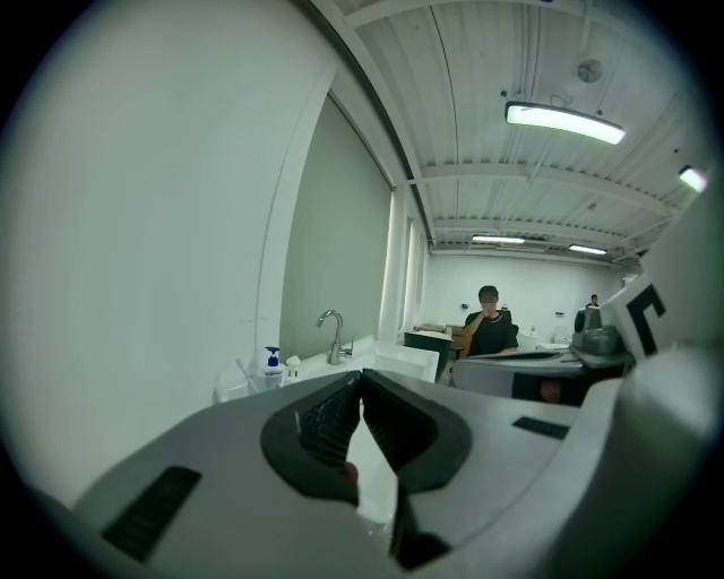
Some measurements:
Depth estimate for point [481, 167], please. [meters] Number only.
1.555
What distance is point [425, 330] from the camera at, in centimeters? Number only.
324.7
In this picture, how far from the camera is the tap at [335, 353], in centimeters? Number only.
74.0
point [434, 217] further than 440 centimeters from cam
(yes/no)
no
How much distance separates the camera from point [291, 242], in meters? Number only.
0.790
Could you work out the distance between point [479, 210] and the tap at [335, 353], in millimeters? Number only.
3407
